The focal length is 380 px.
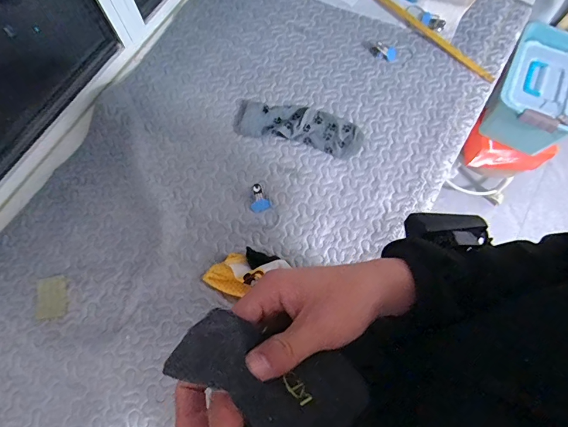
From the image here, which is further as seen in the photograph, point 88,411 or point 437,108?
point 437,108

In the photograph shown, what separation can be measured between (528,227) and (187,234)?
1.19 meters

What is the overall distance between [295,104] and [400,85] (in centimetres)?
23.6

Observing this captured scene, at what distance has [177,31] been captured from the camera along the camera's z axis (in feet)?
2.88

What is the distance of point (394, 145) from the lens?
0.78 m

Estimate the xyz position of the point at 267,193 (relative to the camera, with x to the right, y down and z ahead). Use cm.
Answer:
(-3.2, -3.9, 75.8)

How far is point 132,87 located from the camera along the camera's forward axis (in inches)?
32.61

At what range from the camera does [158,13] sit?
0.89 metres

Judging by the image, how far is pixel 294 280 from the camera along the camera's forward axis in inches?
10.80

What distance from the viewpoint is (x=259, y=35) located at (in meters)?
0.87

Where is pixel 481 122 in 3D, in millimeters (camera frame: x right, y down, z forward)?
(567, -259, 1096)

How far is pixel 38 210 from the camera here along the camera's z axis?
2.458ft

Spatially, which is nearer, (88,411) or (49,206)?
(88,411)

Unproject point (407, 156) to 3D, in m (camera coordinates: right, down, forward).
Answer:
(0.250, -0.115, 0.776)

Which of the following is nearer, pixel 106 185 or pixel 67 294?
pixel 67 294

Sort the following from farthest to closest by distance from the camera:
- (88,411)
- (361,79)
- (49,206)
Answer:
1. (361,79)
2. (49,206)
3. (88,411)

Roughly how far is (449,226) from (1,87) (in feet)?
2.98

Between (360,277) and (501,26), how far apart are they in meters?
0.89

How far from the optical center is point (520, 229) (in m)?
1.32

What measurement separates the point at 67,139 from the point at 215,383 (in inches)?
30.99

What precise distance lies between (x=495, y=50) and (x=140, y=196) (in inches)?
33.27

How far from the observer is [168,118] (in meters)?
0.81

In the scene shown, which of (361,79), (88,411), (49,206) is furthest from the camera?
(361,79)
